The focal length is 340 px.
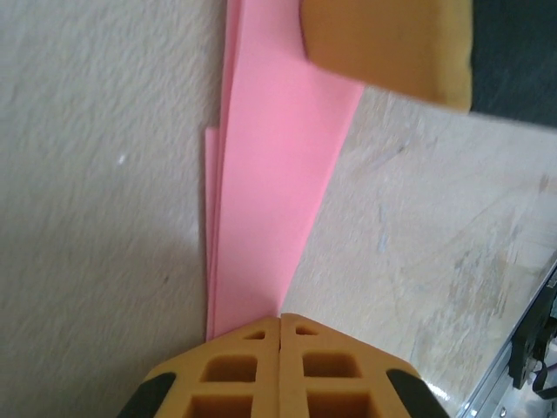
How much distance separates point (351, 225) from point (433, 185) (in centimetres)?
5.3

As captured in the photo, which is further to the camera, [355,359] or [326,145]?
[326,145]

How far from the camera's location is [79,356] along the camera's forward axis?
0.205ft

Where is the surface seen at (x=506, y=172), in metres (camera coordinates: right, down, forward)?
(0.134, -0.020, 0.194)

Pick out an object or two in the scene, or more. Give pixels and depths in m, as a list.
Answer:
- folded paper (274, 192): 0.082 m

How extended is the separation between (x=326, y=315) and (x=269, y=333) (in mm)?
36

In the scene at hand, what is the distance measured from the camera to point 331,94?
0.087m

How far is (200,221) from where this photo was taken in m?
0.073

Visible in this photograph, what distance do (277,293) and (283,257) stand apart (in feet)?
0.033

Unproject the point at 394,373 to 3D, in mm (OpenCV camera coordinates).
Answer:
(22, 31, 62)

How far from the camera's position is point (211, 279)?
0.252 feet

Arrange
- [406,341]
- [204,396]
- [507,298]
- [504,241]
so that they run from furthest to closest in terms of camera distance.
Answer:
[507,298] → [504,241] → [406,341] → [204,396]

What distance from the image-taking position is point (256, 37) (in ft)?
0.230

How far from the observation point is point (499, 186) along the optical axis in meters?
0.191

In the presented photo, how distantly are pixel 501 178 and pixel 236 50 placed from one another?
18.4cm

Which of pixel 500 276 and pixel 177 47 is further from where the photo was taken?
pixel 500 276

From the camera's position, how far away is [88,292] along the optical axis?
2.41 inches

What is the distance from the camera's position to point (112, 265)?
6.3 centimetres
